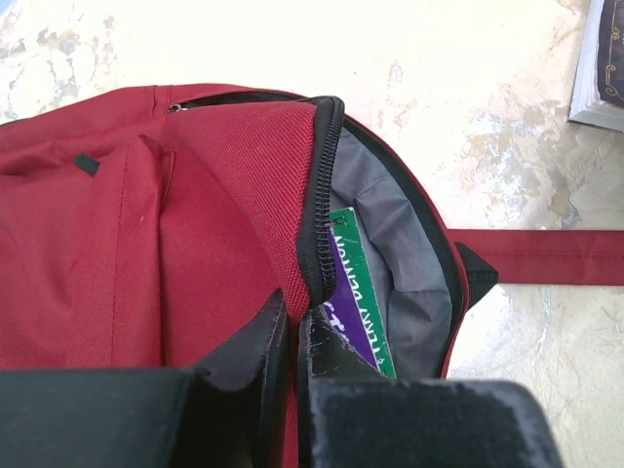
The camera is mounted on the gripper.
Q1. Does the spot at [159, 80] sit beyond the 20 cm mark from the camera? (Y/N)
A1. Y

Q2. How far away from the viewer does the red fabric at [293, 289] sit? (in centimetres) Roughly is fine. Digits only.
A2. 12

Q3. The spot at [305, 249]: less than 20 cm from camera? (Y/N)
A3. Y

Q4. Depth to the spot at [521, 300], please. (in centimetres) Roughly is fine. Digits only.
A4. 29

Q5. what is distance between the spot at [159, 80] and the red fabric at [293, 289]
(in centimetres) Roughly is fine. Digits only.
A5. 33

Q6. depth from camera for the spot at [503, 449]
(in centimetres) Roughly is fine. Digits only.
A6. 3

